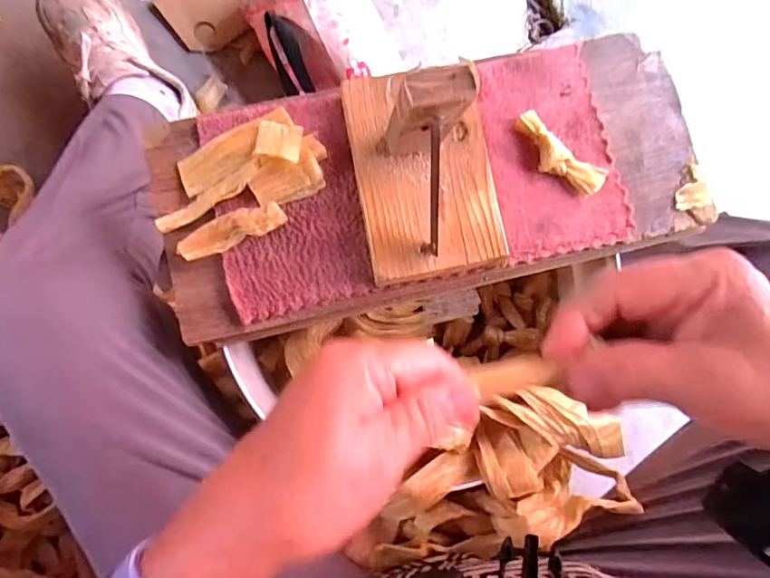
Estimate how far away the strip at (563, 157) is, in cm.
36.0
